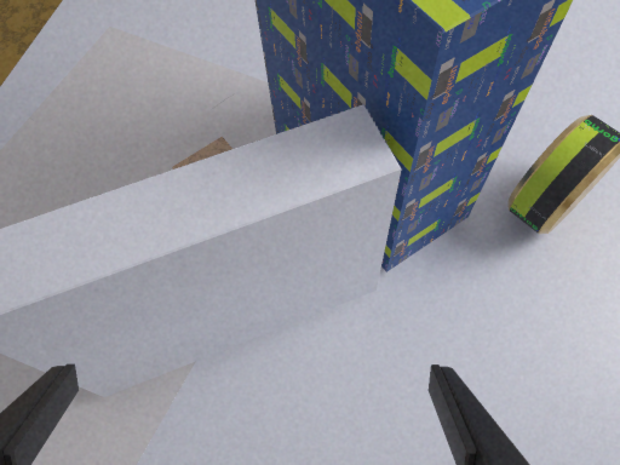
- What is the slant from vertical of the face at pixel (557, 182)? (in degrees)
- 43 deg
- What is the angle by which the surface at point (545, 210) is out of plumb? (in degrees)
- 15 deg
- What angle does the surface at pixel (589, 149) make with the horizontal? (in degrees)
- 9 deg
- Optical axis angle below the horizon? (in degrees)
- 63 deg
